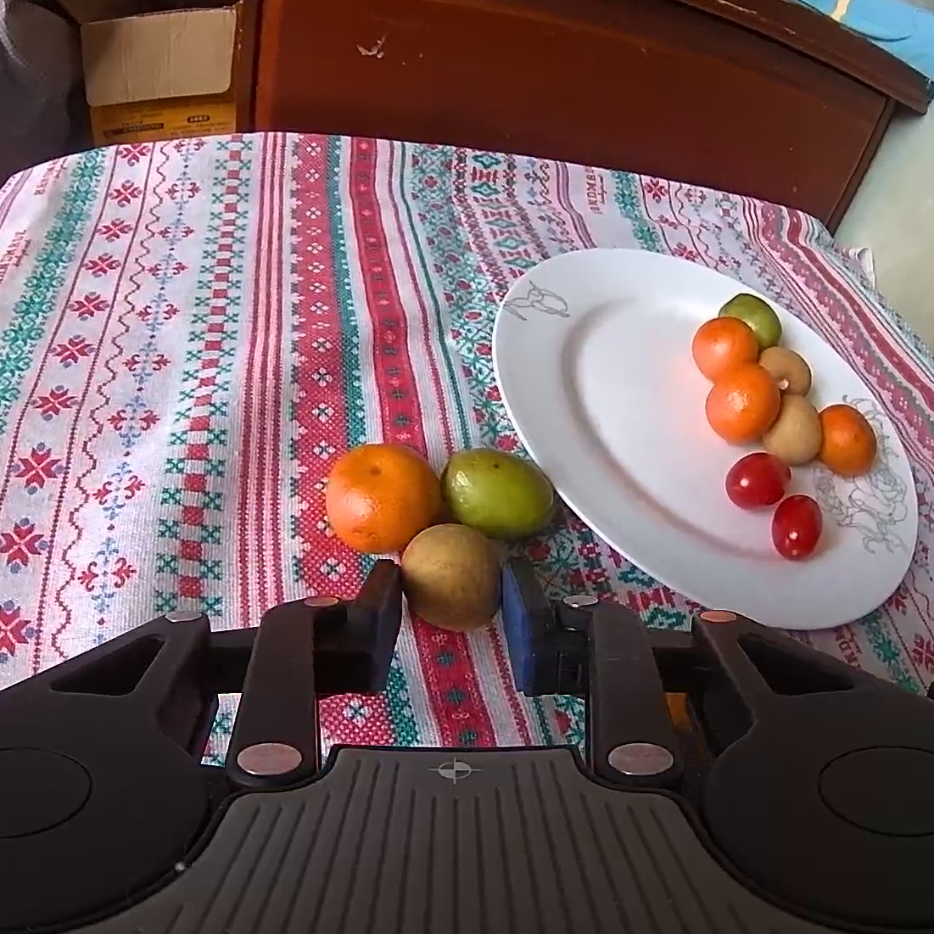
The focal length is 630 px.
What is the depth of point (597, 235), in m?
0.336
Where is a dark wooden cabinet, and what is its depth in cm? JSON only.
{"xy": [540, 48], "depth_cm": 31.4}
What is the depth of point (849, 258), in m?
0.414
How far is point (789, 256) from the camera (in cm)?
38.7
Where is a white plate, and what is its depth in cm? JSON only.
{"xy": [565, 379], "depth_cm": 23.6}
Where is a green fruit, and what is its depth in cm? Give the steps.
Position in the image: (499, 492)
Edges: (445, 467), (551, 520)
Apparent span = sqrt((551 - 445)**2 + (520 - 467)**2) = 119 px
True span ~ 3.5 cm
Distance from the camera = focal length * true span / apparent span = 630 * 3.5 / 119 = 18.5 cm
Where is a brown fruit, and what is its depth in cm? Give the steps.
Position in the image: (450, 574)
Edges: (445, 630), (453, 524)
Apparent span = sqrt((453 - 445)**2 + (630 - 524)**2) = 106 px
True span ~ 2.9 cm
Distance from the camera = focal length * true span / apparent span = 630 * 2.9 / 106 = 17.2 cm
